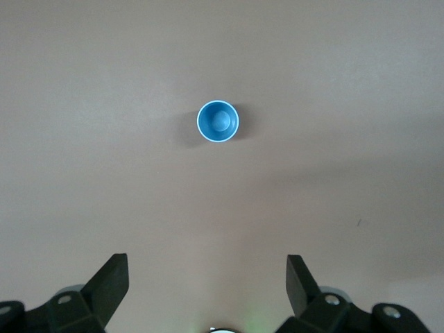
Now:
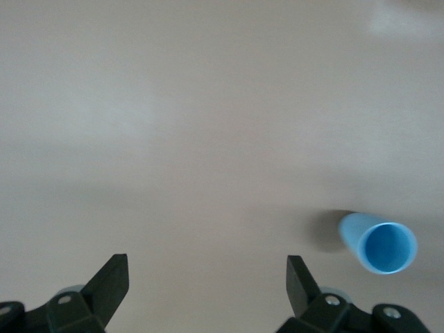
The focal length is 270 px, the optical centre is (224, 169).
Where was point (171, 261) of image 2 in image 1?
[267, 186]
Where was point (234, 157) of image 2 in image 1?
[297, 90]
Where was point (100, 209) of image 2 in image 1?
[203, 161]
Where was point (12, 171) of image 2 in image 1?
[126, 150]
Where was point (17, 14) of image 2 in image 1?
[99, 24]
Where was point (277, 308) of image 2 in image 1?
[356, 199]
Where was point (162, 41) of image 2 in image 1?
[218, 13]
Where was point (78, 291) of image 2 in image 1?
on the gripper
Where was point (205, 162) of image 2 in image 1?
[274, 101]
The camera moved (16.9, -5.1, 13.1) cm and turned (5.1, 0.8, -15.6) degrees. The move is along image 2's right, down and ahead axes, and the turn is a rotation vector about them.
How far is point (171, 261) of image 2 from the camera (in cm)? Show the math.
In image 1: (267, 186)
Lens distortion: small
Corrected for the turn = (267, 186) rotated by (-5.1, -0.8, 15.6) degrees = (254, 221)
Disparity in x = 254 - 171 = 83 px
Pixels from centre = 254 - 224 = 30 px
Depth = (focal length * move right - pixels from centre * move ahead) / disparity = (270 * 16.9 - 30 * 13.1) / 83 = (4563 - 393) / 83 = 4170 / 83 = 50.2 cm
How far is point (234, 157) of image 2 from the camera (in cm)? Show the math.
In image 1: (297, 90)
Lens distortion: small
Corrected for the turn = (297, 90) rotated by (-5.1, -0.8, 15.6) degrees = (307, 137)
Disparity in x = 307 - 234 = 73 px
Pixels from centre = 307 - 224 = 83 px
Depth = (focal length * move right - pixels from centre * move ahead) / disparity = (270 * 16.9 - 83 * 13.1) / 73 = (4563 - 1087.3) / 73 = 3475.7 / 73 = 47.6 cm
